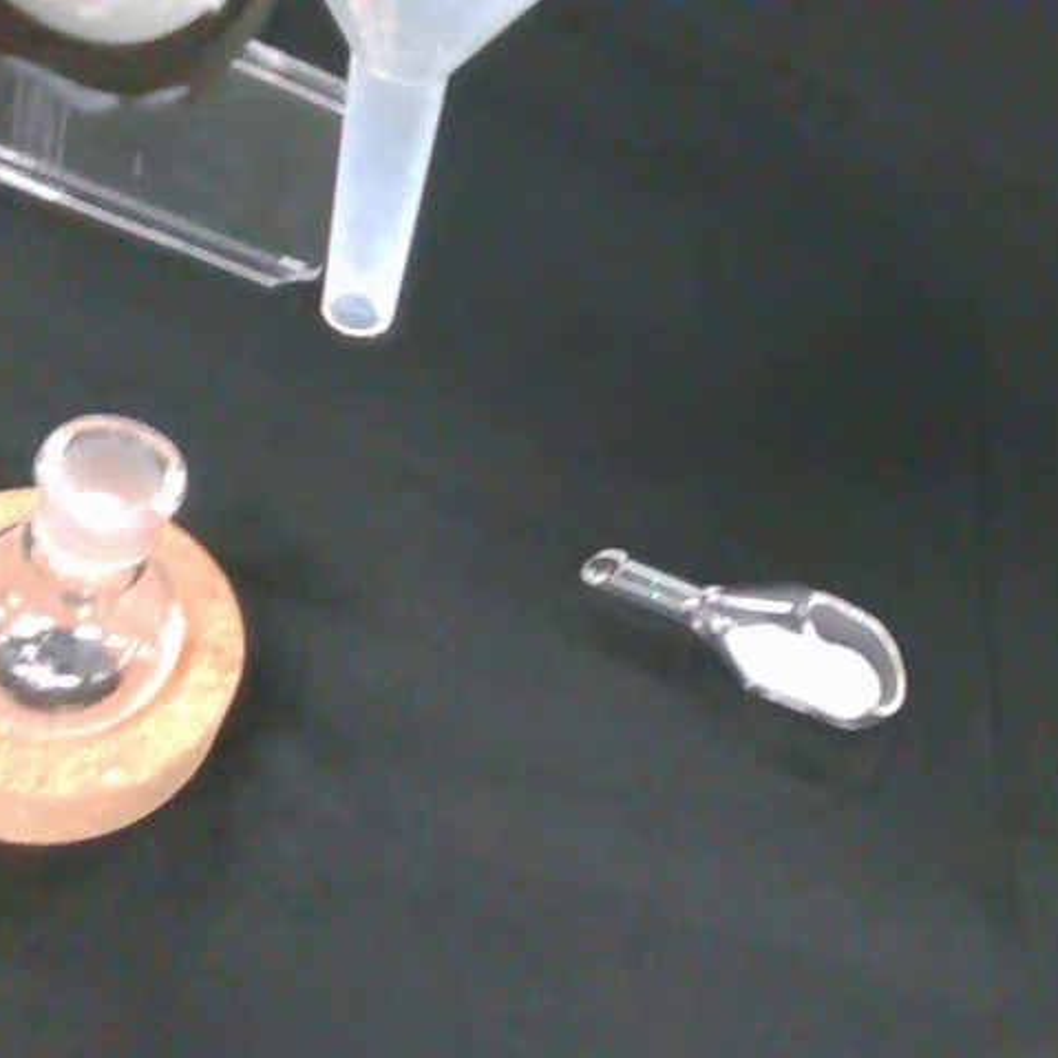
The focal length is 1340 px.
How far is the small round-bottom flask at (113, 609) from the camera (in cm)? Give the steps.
True size ≈ 4.5 cm
Edges: (5, 529), (177, 657)
Size in the image = √((177 - 5)² + (657 - 529)²) = 214 px
Depth = focal length · true size / size in the image = 1340 · 4.5 / 214 = 28.2 cm
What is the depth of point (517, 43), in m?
0.541
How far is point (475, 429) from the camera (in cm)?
42.6
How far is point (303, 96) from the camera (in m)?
0.471
